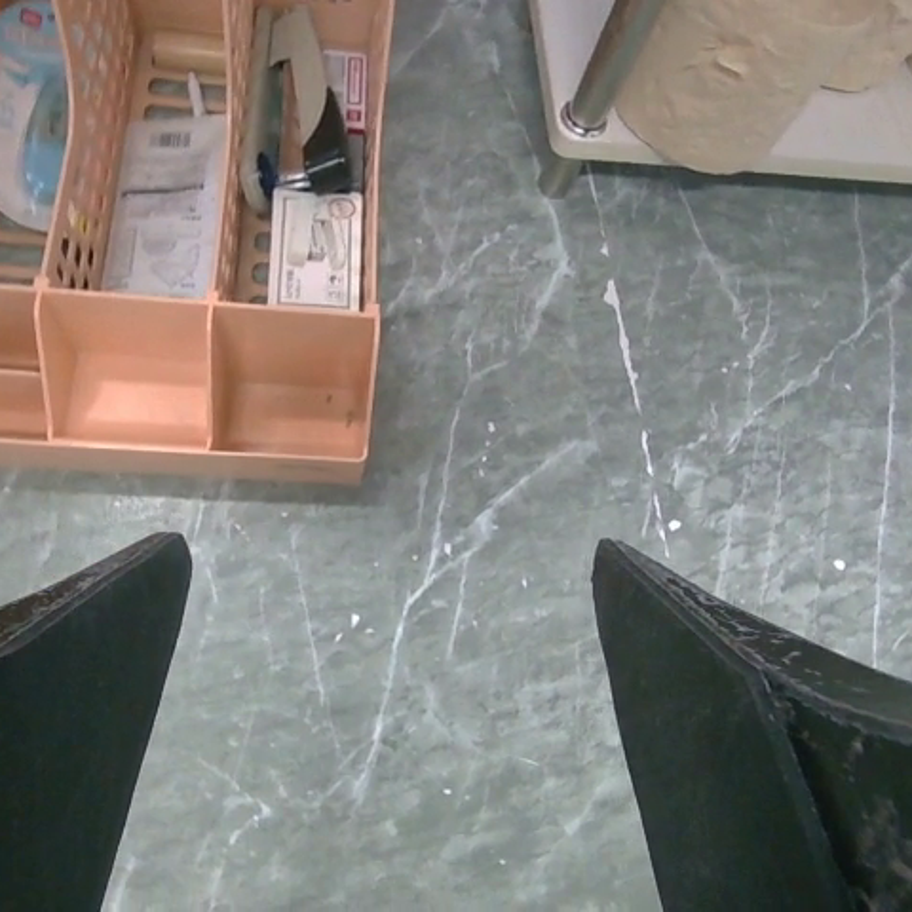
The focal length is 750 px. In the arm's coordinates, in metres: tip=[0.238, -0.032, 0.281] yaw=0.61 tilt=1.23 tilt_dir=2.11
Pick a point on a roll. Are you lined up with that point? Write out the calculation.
Roll: pixel (726, 75)
Spot straight below the gripper: (336, 670)
Gap right in the picture: about 0.193 m
Gap up in the picture: about 0.311 m
Picture right, in the arm's axes = (cos(yaw), sin(yaw)) = (cos(0.61), sin(0.61)) = (0.820, 0.573)
Picture up, in the arm's axes = (-sin(yaw), cos(yaw)) = (-0.573, 0.820)
Move = gap right * picture right + gap up * picture up = 0.193 * (0.820, 0.573) + 0.311 * (-0.573, 0.820) = (-0.020, 0.366) m
Target = tip + move = (0.238, -0.032) + (-0.020, 0.366) = (0.218, 0.334) m
Distance to move = sqrt((-0.020)^2 + 0.366^2) = 0.367 m
Lined up (within 0.02 m)? 0.367 >= 0.02, so no
